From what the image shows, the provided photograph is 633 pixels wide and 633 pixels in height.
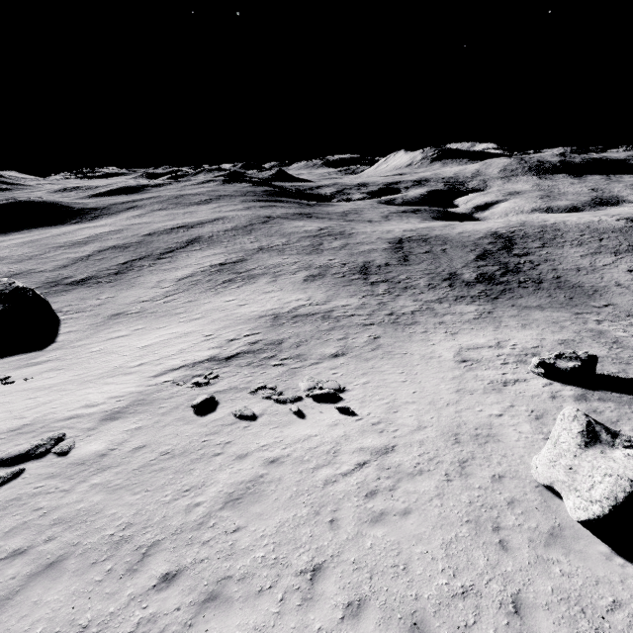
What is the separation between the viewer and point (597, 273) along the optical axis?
41969 mm

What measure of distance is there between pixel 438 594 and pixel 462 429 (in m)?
6.74

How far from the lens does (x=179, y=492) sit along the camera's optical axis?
9594 millimetres

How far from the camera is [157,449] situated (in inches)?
463

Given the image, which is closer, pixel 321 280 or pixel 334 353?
pixel 334 353

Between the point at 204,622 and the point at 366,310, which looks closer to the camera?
the point at 204,622

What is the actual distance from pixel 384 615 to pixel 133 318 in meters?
36.5

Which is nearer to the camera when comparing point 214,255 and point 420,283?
point 420,283

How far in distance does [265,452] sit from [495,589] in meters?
7.30

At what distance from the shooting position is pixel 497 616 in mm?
6184

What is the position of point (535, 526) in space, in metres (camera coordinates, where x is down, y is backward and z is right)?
(5.35, -8.05, 5.58)

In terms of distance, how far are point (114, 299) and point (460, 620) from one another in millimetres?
49504

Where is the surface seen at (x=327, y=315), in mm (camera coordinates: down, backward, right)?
(-136, -29109, 1046)

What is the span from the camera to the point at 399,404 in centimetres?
1464

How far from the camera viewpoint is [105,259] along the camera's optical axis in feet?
203

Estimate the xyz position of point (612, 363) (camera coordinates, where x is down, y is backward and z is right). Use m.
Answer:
(2.99, -20.16, 18.86)

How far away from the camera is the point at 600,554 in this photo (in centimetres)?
734

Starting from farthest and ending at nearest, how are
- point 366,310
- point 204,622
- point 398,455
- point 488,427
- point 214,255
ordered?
point 214,255
point 366,310
point 488,427
point 398,455
point 204,622

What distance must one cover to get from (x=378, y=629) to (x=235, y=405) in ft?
34.6

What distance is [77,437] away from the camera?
12.7 metres

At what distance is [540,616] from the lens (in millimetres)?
6168

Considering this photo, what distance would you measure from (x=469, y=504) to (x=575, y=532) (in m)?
2.39

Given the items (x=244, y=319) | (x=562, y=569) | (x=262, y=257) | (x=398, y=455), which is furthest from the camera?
(x=262, y=257)
